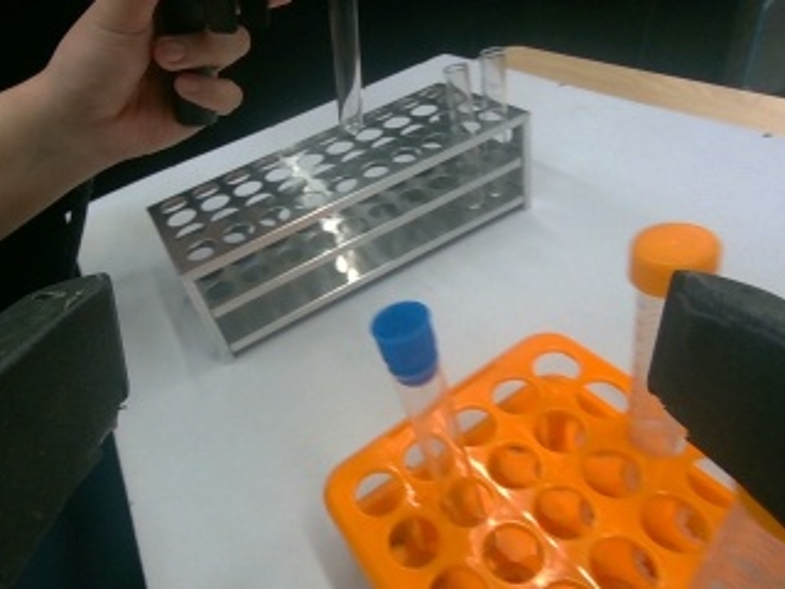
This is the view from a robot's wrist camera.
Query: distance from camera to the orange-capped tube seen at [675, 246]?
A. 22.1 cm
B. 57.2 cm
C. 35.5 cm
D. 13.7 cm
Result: D
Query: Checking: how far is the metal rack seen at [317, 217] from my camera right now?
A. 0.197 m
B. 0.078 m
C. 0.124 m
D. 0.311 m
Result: D
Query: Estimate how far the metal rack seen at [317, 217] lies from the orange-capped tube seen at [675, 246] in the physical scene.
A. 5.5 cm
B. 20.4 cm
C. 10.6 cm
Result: B
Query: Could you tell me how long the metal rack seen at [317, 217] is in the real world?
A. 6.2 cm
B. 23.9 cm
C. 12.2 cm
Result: B
